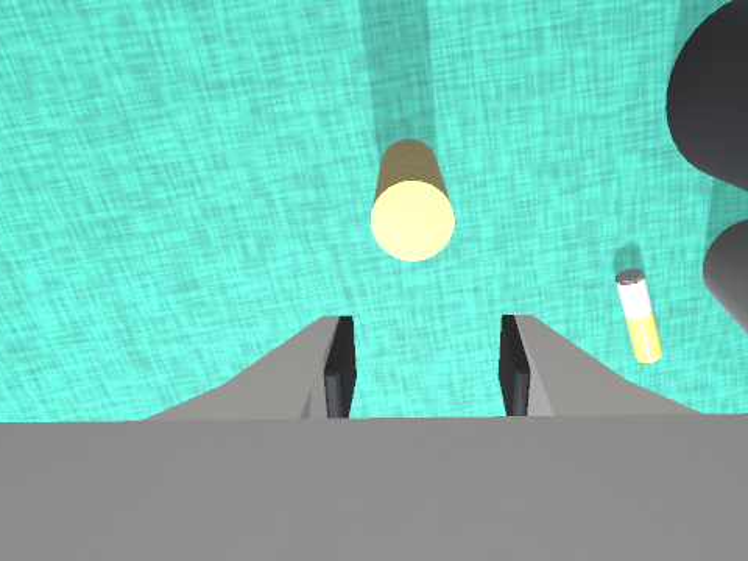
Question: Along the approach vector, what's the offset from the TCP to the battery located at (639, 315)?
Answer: 16.4 cm

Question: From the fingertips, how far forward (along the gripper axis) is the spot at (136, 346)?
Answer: 16.7 cm

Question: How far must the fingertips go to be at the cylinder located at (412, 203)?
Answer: 9.0 cm

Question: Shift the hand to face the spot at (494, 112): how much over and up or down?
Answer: right by 3.1 cm, up by 1.5 cm

